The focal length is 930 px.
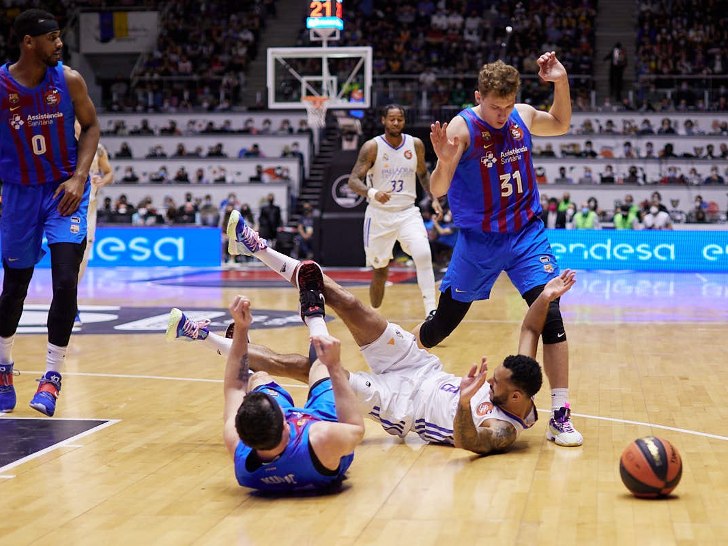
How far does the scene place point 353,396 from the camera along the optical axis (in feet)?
13.7

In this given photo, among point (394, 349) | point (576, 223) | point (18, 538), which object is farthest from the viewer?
point (576, 223)

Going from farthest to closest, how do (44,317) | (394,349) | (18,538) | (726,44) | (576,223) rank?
(726,44) → (576,223) → (44,317) → (394,349) → (18,538)

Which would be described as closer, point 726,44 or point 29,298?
point 29,298

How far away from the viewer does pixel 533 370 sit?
15.4 feet

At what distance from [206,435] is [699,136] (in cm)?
2366

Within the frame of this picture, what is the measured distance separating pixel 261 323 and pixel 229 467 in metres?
5.78

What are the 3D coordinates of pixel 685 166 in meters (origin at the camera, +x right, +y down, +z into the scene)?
(8.81, -2.93, 25.64)

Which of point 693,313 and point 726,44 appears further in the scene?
point 726,44

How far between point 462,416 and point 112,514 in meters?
1.76

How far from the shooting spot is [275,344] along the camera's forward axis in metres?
8.76

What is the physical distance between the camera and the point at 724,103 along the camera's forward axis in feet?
88.3

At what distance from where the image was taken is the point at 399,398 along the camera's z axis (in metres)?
5.04

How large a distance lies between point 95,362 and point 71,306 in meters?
2.20

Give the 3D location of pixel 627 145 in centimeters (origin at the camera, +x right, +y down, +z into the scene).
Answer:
(734, -357, 2604)

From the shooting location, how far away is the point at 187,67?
102 ft

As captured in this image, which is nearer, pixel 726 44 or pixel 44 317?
pixel 44 317

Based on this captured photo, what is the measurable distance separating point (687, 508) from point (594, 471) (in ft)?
2.21

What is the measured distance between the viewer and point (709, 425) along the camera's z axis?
556 cm

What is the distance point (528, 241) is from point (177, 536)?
9.67ft

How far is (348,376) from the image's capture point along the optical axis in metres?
4.87

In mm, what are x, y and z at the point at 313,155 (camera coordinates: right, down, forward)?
(-1529, -3563, 28118)

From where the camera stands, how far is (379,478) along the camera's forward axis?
4424 mm
